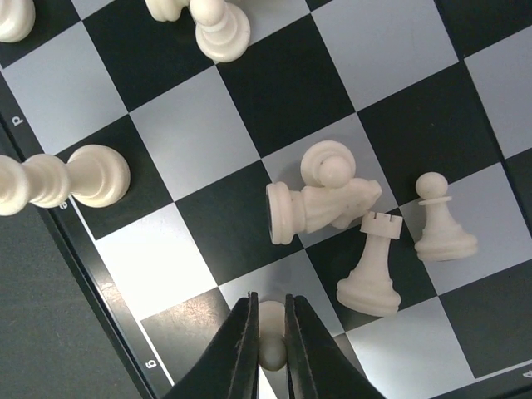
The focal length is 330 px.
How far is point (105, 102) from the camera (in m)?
0.10
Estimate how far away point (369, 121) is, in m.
0.10
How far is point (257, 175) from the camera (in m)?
0.10
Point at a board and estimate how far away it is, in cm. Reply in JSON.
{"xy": [418, 83], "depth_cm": 9.3}
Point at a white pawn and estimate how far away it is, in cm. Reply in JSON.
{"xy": [444, 241], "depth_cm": 8.8}
